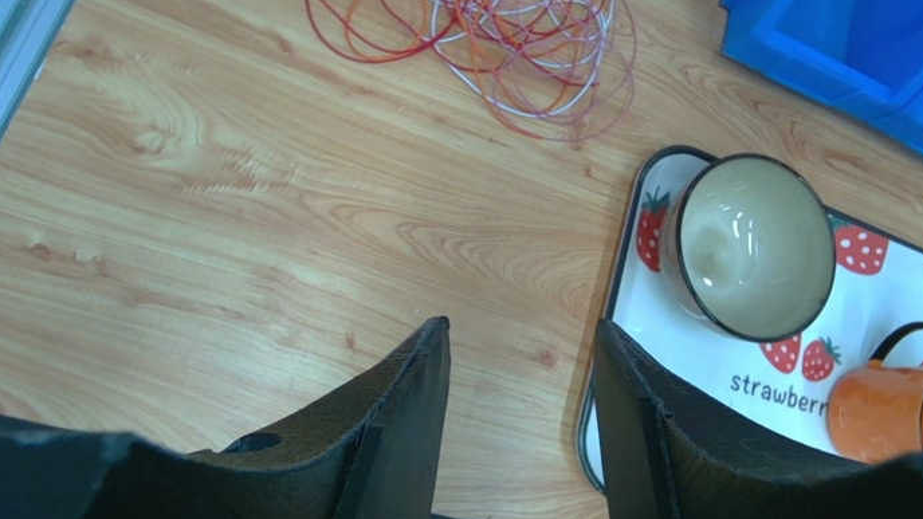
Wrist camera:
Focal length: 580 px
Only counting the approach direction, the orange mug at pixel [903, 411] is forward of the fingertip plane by 3.9 inches.
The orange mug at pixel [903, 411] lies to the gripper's right.
